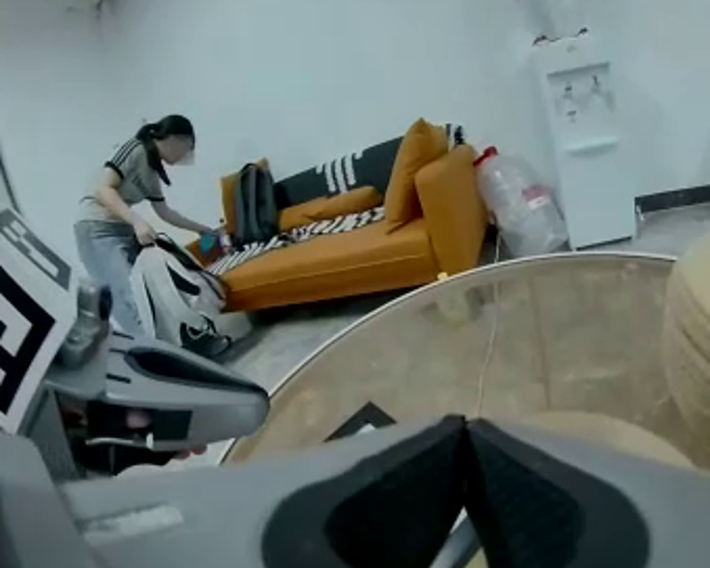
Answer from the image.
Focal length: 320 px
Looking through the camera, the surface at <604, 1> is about 0.75 meters away.
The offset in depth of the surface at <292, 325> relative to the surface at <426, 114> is 0.28 meters.
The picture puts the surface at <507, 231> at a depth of 1.22 meters.
